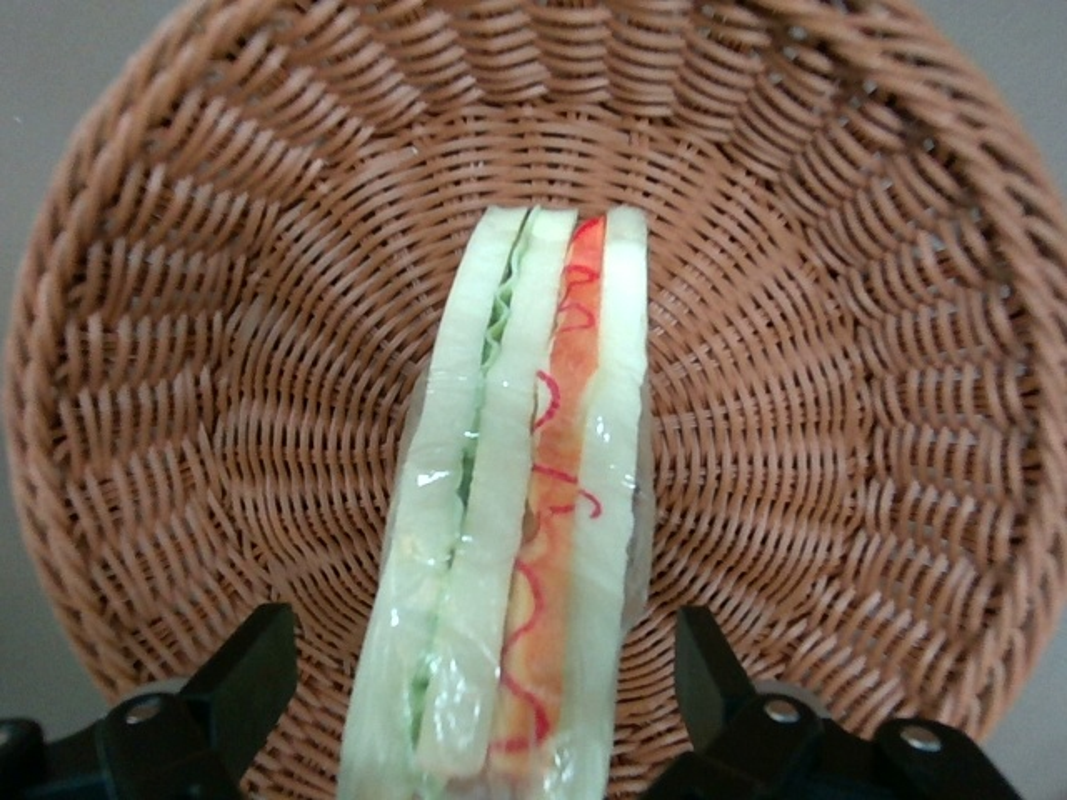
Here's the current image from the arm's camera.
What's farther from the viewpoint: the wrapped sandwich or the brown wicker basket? the brown wicker basket
